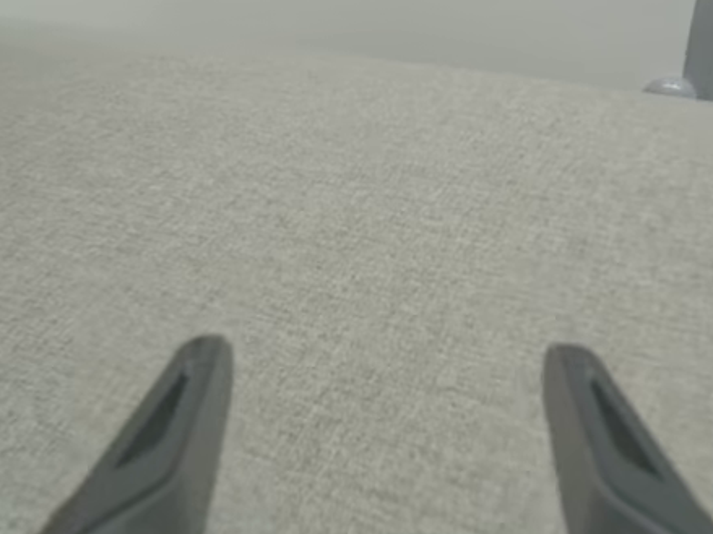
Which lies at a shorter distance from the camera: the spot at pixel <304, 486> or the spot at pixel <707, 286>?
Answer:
the spot at pixel <304, 486>
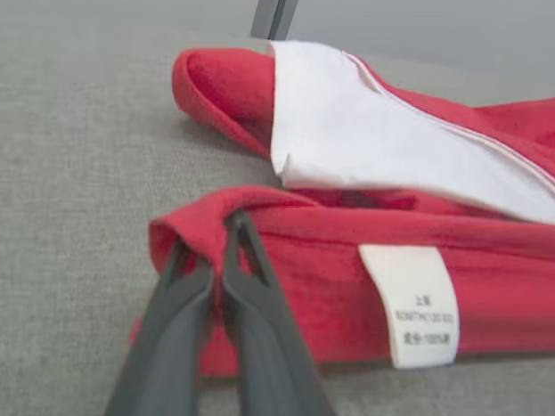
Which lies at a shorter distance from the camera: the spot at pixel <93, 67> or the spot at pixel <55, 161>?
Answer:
the spot at pixel <55, 161>
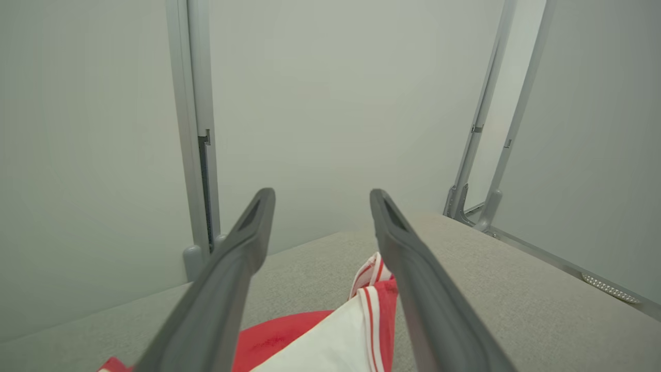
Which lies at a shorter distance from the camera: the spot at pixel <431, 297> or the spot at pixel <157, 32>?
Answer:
the spot at pixel <431, 297>
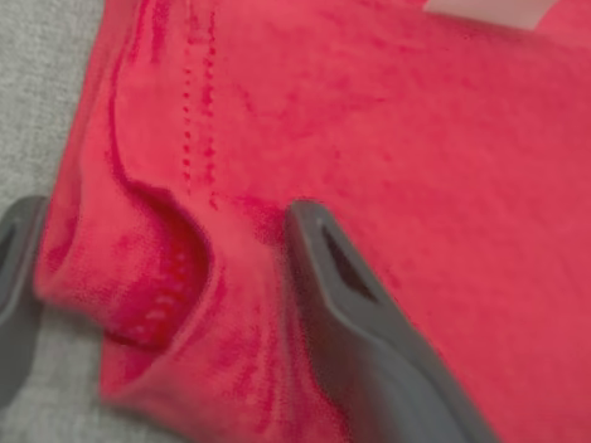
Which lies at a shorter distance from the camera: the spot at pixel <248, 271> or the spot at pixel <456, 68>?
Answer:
the spot at pixel <248, 271>
